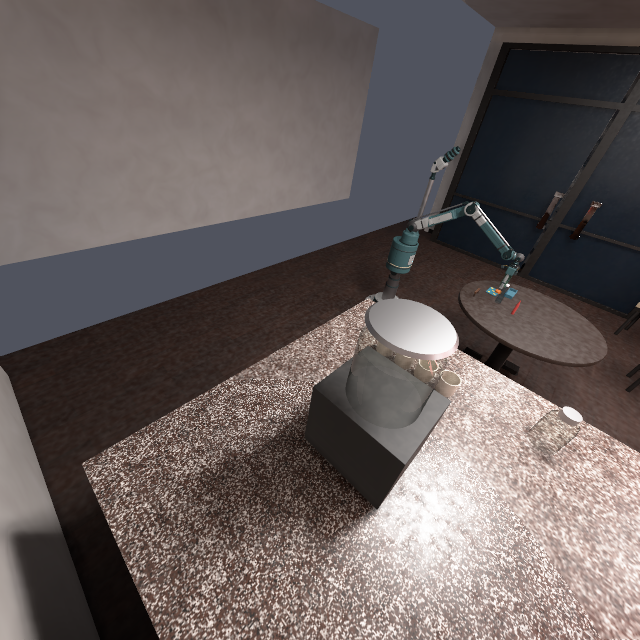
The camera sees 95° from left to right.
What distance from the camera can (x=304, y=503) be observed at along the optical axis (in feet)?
3.25

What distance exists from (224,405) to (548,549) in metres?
1.26

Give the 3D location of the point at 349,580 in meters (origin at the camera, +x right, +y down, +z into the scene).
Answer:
(0.085, 0.755, 0.849)

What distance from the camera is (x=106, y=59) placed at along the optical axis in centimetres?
338.3

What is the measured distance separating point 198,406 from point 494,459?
124.7 cm

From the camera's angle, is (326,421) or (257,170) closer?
(326,421)

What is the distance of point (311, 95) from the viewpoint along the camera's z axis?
18.181 ft

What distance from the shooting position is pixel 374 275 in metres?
4.61

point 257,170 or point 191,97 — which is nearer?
point 191,97

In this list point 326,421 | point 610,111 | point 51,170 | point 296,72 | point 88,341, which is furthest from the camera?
point 296,72

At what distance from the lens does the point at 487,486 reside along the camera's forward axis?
111.6 cm

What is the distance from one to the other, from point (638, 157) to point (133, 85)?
6.57 meters

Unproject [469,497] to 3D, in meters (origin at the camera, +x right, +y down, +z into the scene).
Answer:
(0.548, 0.651, 1.075)

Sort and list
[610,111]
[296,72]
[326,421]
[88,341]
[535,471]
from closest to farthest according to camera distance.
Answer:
[326,421] → [535,471] → [88,341] → [610,111] → [296,72]

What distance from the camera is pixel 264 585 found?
32.20 inches

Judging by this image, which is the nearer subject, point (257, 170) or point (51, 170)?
point (51, 170)

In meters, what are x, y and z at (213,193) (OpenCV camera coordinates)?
(-1.854, -2.202, 5.103)

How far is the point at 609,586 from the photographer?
0.92 m

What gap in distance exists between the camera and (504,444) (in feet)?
4.17

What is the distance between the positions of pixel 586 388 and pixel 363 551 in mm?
3559

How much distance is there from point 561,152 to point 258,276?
15.782 ft

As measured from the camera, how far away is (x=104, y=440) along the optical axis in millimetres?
2110

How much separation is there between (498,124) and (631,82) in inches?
57.85
